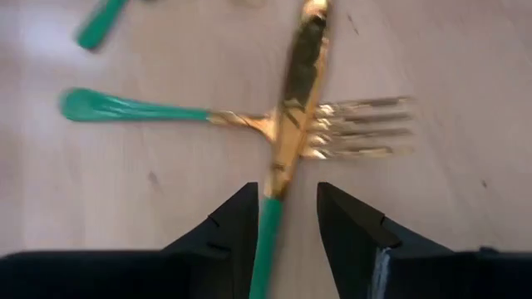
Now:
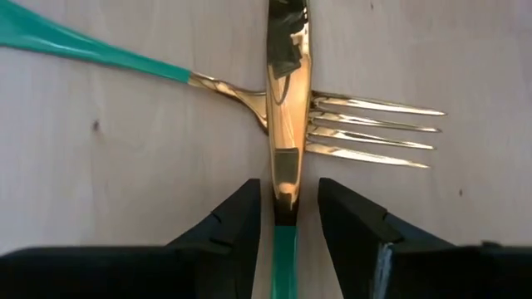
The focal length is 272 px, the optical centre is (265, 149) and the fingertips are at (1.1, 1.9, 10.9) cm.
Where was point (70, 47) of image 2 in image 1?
[125, 114]
